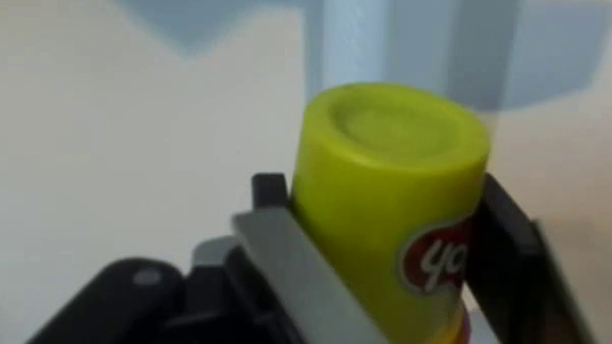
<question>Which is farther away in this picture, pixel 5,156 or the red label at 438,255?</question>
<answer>pixel 5,156</answer>
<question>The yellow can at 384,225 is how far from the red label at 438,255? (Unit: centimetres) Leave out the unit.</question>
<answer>1.5</answer>
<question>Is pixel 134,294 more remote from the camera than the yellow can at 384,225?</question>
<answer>No.</answer>
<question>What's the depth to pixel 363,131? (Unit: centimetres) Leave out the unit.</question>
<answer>15.2</answer>
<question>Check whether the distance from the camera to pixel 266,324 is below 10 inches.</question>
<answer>Yes.</answer>
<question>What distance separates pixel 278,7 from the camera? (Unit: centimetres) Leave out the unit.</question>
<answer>37.5</answer>
